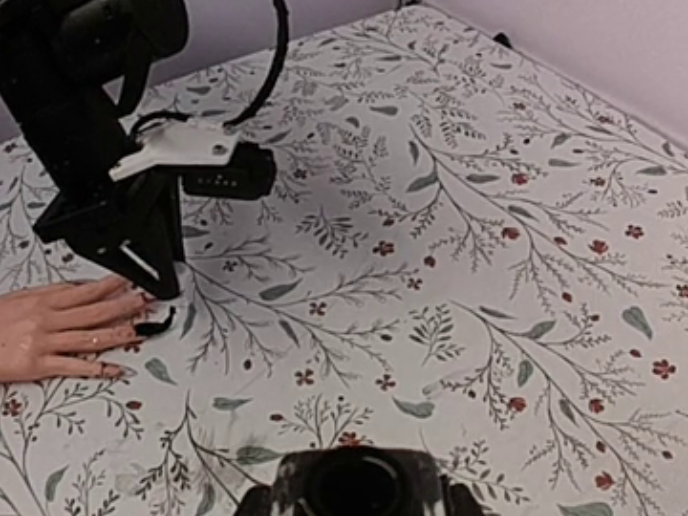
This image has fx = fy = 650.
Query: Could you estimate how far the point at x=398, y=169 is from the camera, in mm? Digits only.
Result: 595
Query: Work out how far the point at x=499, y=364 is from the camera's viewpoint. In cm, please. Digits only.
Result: 43.2
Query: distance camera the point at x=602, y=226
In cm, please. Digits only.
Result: 52.0
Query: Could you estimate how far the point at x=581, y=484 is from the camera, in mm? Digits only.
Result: 361
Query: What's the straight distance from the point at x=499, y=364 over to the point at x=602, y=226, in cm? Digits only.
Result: 17.2
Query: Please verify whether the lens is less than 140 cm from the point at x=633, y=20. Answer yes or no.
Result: yes
